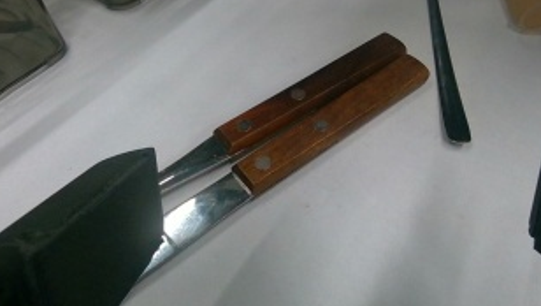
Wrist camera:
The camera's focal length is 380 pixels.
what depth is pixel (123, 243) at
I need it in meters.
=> 0.073
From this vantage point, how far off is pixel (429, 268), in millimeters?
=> 125
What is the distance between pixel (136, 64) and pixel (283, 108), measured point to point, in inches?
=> 3.1
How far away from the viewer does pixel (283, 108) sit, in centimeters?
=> 15.3
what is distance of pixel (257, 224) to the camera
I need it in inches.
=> 5.4
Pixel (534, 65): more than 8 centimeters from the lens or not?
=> Yes.
